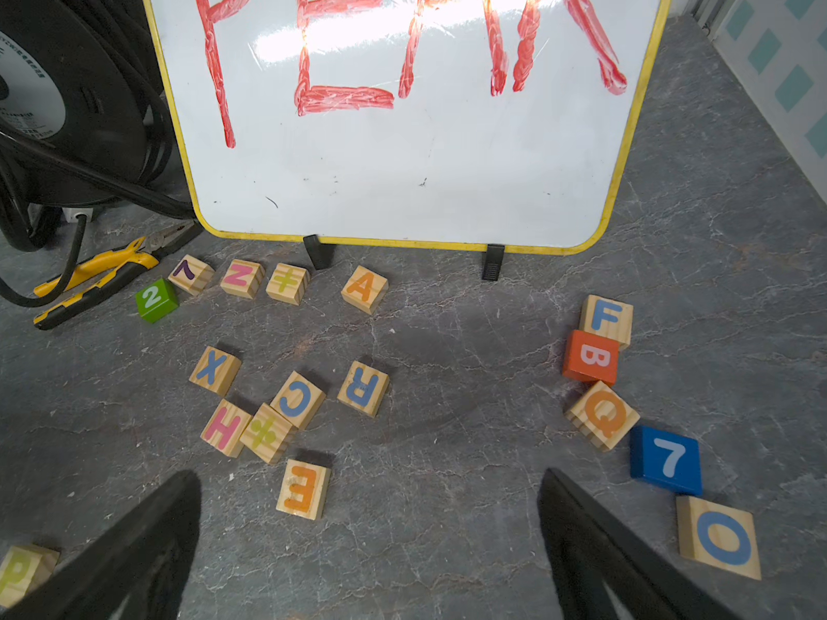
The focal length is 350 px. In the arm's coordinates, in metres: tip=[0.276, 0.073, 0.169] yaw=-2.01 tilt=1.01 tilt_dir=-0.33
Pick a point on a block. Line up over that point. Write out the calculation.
Block: pixel (364, 289)
Where the gripper would land: (410, 513)
Gap right in the image ≈ -0.031 m
Gap up in the image ≈ 0.156 m
Image right, in the arm's axes = (cos(yaw), sin(yaw)) = (cos(-2.01), sin(-2.01)) = (-0.425, -0.905)
Image up, in the arm's axes = (-sin(yaw), cos(yaw)) = (0.905, -0.425)
Move = gap right * image right + gap up * image up = -0.031 * (-0.425, -0.905) + 0.156 * (0.905, -0.425) = (0.154, -0.038) m
New position = tip + move = (0.276, 0.073) + (0.154, -0.038) = (0.430, 0.035) m
Distance to move = sqrt(0.154^2 + (-0.038)^2) = 0.159 m
Already lined up (within 0.02 m)? 0.159 >= 0.02, so no
